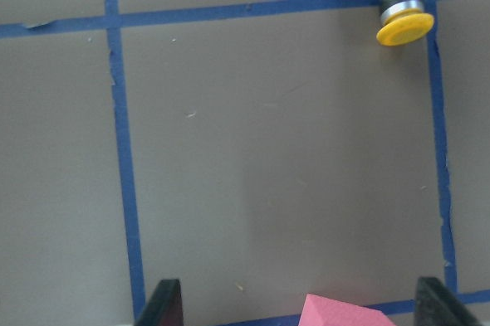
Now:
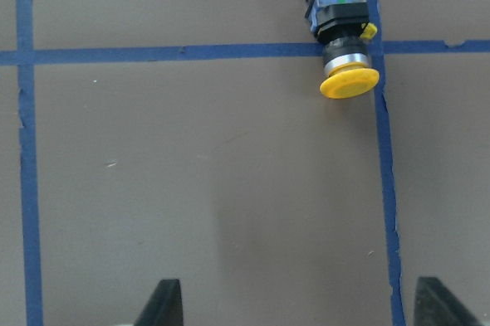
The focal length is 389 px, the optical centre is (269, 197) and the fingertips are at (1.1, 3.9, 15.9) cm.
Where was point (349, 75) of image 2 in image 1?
[405, 22]
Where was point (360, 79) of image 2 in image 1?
[415, 24]
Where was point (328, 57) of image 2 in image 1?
[385, 5]
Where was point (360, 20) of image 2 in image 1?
out of view
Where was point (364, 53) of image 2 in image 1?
[419, 0]
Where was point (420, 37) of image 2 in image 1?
out of view
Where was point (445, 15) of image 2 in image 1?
out of view
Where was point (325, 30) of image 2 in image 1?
out of view
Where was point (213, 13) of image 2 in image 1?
out of view
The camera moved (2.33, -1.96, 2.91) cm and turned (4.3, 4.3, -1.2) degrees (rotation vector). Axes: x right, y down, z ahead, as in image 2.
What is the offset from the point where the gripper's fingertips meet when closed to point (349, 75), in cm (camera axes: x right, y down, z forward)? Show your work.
In image 1: (405, 22)
Lens distortion: small
Corrected for the turn = (405, 22) rotated by (-4.3, -4.3, 1.2) degrees = (373, 62)
Disparity in x = 373 - 349 = 24 px
Pixels from centre = 373 - 269 = 104 px
Depth = (focal length * move right - pixels from centre * move ahead) / disparity = (389 * 2.33 - 104 * 2.91) / 24 = (906.37 - 302.64) / 24 = 603.73 / 24 = 25.2 cm
Right of the camera = (x - centre x) * depth / focal length = (349 - 269) * 25.2 / 389 = 5.2 cm
Down from the camera = (y - centre y) * depth / focal length = (75 - 197) * 25.2 / 389 = -7.9 cm
Offset = (right, down, depth) - fingertips = (5.2, -7.9, 25.2) - (1.1, 3.9, 15.9) = (4.1, -11.8, 9.3) cm
Would closing now pinch that exact spot? no
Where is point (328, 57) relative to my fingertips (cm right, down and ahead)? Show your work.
In image 1: (385, 5)
Lens distortion: small
Corrected for the turn = (385, 5) rotated by (-4.3, -4.3, 1.2) degrees = (354, 45)
Disparity in x = 354 - 328 = 26 px
Pixels from centre = 354 - 269 = 85 px
Depth = (focal length * move right - pixels from centre * move ahead) / disparity = (389 * 2.33 - 85 * 2.91) / 26 = (906.37 - 247.35) / 26 = 659.02 / 26 = 25.3 cm
Right of the camera = (x - centre x) * depth / focal length = (328 - 269) * 25.3 / 389 = 3.8 cm
Down from the camera = (y - centre y) * depth / focal length = (57 - 197) * 25.3 / 389 = -9.1 cm
Offset = (right, down, depth) - fingertips = (3.8, -9.1, 25.3) - (1.1, 3.9, 15.9) = (2.7, -13.0, 9.4) cm
Would closing now pinch that exact spot? no
